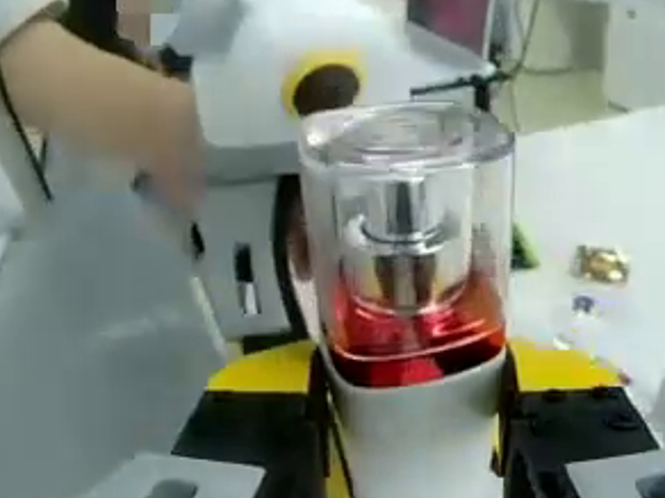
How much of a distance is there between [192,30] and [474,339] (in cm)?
13.5

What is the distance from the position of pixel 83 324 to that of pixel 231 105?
42.4 centimetres

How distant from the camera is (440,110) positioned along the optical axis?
0.092 m

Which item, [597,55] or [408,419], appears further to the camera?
[597,55]

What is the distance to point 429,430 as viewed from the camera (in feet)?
0.314

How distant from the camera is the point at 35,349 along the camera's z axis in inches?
17.30

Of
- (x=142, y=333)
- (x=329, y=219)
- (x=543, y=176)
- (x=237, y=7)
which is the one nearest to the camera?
(x=329, y=219)

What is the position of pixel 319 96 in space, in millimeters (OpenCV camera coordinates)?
(-5, -48, 147)

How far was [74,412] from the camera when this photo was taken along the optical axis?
0.375 metres

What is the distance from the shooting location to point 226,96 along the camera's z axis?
0.149m

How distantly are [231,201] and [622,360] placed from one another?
0.358 metres

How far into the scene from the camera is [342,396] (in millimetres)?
101

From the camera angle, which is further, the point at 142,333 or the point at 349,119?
the point at 142,333

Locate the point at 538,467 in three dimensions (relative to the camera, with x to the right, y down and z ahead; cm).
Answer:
(3.0, 3.7, 6.6)

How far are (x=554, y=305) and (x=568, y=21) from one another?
11.530 ft

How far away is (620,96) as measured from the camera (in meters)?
2.603

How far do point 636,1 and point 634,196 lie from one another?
2.985 meters

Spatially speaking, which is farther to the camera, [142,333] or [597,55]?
[597,55]

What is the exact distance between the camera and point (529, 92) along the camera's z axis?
309.2 cm

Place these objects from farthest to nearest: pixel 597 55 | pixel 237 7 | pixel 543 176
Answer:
pixel 597 55, pixel 543 176, pixel 237 7

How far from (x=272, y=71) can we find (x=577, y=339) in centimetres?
37.2

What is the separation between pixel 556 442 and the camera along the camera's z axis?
0.071 m

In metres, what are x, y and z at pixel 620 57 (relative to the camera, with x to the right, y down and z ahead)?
(1.825, -1.160, 2.491)
